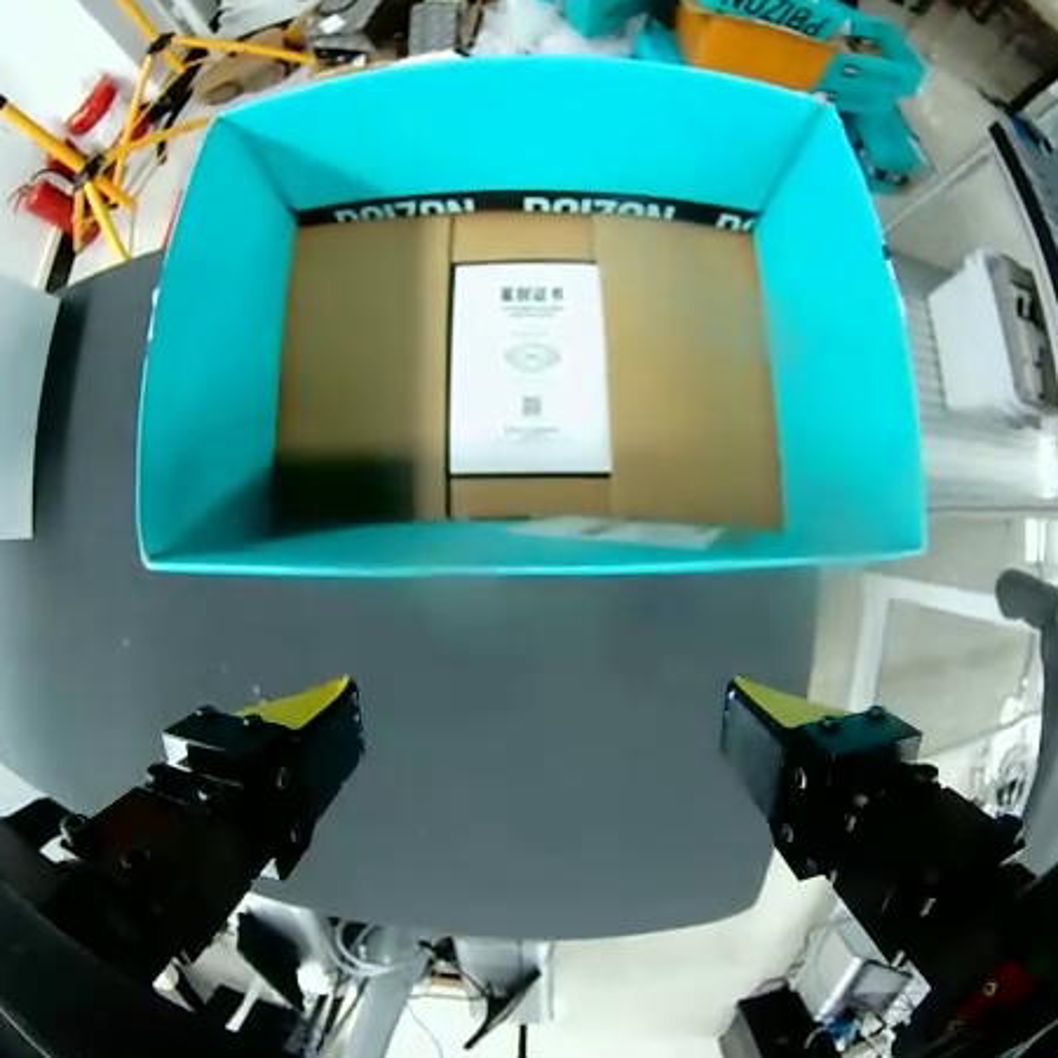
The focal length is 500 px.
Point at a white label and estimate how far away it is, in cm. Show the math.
Location: (526, 322)
Edges: (451, 368), (606, 368)
Apparent size = 606 - 451 = 155 px
True size: about 11.2 cm
Depth = focal length * true size / apparent size = 500 * 11.2 / 155 = 36.1 cm
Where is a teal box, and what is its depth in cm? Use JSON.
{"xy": [641, 130], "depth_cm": 24.6}
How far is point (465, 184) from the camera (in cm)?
30.4
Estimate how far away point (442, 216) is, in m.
0.339
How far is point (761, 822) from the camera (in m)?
0.357
